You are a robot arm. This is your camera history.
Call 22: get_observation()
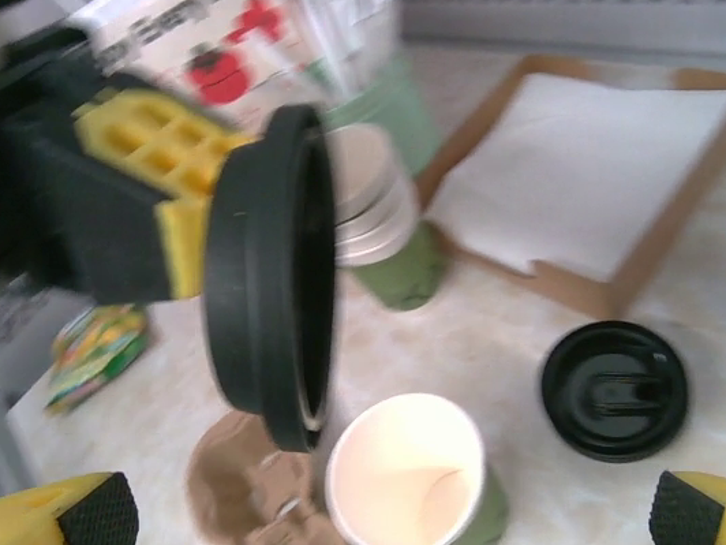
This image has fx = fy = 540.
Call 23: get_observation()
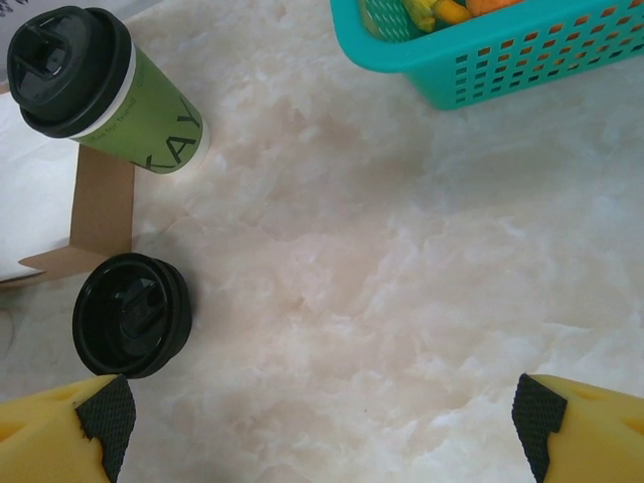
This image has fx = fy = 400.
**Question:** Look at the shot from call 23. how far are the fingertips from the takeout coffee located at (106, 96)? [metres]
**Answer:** The takeout coffee located at (106, 96) is 0.230 metres away.

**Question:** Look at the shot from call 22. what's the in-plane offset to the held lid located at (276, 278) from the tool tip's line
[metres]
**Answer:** The move is 0.023 metres left and 0.031 metres up.

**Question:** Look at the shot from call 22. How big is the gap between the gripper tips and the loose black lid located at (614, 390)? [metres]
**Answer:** It's 0.296 metres.

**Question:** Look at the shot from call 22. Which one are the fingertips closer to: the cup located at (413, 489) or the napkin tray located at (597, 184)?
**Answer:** closer: the cup

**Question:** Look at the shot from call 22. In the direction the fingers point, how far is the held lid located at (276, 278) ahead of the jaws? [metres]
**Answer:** 0.026 metres along the approach axis.

